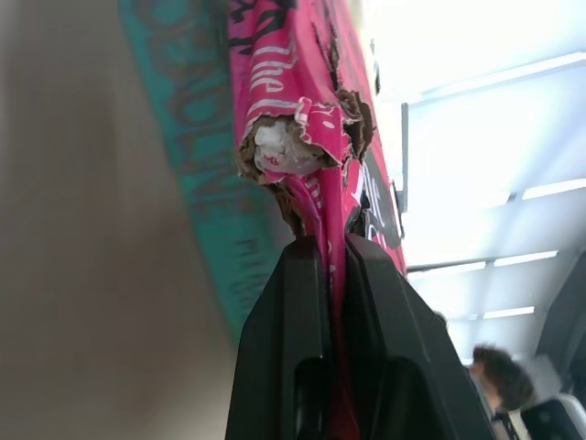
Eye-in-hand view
Operator: the point at <152, 228> vs the point at <265, 79>, which is further away
Use a full sentence.
Robot: Of the point at <152, 228> and the point at <265, 79>, the one with the larger depth is the point at <152, 228>.
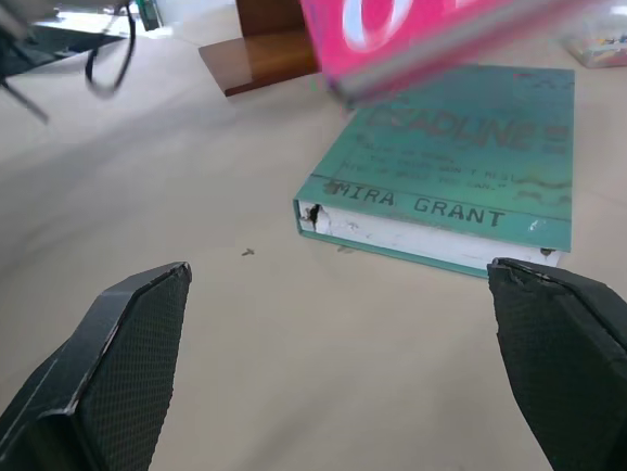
Operator: the point at <41, 221> vs the point at <504, 267>, which is further away
Use a full sentence.
Robot: Of the point at <41, 221> and the point at <504, 267>, the one with the larger depth is the point at <41, 221>.
